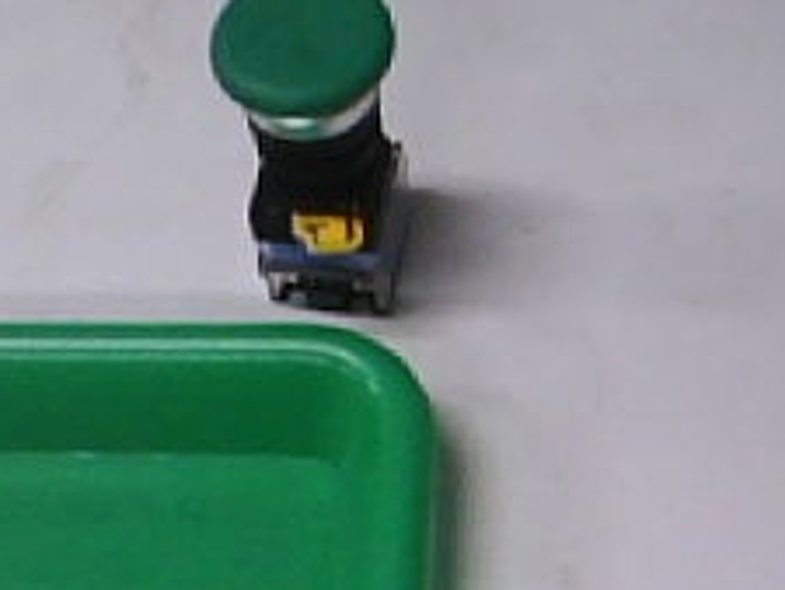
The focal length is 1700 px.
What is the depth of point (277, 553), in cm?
37.5
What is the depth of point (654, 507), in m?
0.372
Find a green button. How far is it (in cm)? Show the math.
Pixel: (305, 36)
Edge pixels: (211, 43), (392, 43)
Size in the image = 392 - 211 = 181 px
Physical size ≈ 3.7 cm
Depth = focal length × physical size / size in the image = 1700 × 3.7 / 181 = 34.8 cm
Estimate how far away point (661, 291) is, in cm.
40.0
